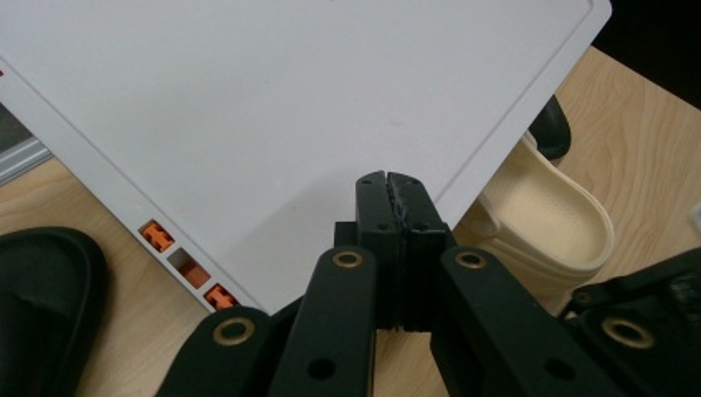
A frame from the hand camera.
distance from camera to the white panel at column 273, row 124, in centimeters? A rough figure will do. About 12 centimeters.
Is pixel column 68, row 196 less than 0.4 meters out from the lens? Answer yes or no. yes
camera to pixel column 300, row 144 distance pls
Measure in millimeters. Close to 123 millimeters.
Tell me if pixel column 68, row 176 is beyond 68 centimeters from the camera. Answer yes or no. no
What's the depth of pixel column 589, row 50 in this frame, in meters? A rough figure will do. I'd say 0.46 meters.
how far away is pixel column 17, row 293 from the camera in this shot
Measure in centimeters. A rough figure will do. It's roughly 22 centimeters from the lens.
